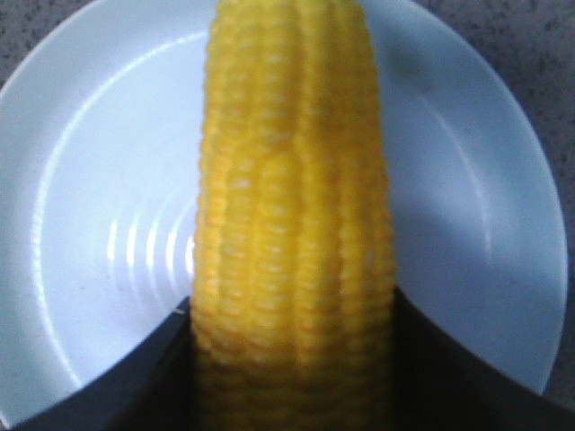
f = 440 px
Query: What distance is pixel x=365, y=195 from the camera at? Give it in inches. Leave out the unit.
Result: 3.9
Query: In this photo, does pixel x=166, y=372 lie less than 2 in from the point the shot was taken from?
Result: no
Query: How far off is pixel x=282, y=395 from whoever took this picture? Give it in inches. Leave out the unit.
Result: 3.5
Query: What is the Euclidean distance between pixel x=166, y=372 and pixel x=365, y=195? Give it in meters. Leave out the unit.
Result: 0.055
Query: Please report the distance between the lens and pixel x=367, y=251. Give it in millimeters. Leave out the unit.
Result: 98
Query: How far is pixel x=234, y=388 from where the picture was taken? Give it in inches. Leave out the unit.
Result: 3.6
